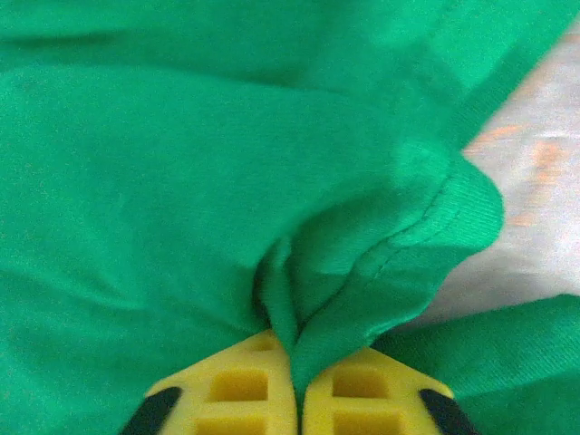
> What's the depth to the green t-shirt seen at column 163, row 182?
4.1in or so.
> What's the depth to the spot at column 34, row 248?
4.6in or so.
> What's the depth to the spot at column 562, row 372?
3.3in or so.
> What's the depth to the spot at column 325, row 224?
3.6in or so.
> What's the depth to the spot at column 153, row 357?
4.4in or so.
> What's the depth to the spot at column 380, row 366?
2.8in or so.
